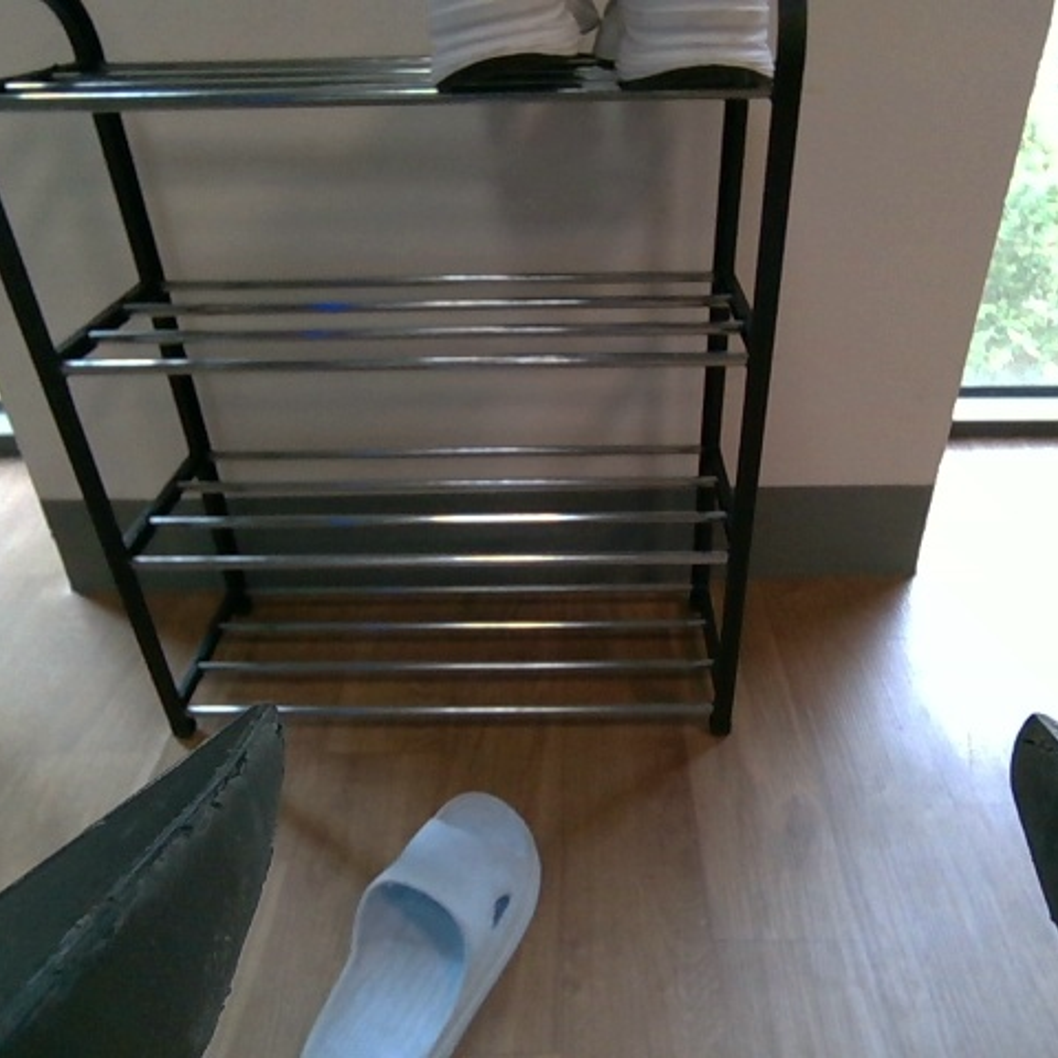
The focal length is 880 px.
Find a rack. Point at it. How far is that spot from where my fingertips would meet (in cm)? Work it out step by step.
Where the fingertips would meet: at (647, 737), depth ≈ 10.0 cm
Rack: at (497, 589), depth ≈ 92.2 cm
Forward = object depth − fingertip depth = 92.2 − 10.0 = 82.2 cm
Right of the fingertips ≈ -9.3 cm
Down from the fingertips ≈ 3.0 cm
Distance = √(forward² + right² + down²) = √(82.2² + (-9.3)² + 3.0²) = 82.8 cm
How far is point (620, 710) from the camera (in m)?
0.79
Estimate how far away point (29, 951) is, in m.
0.06
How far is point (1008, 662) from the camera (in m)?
0.86
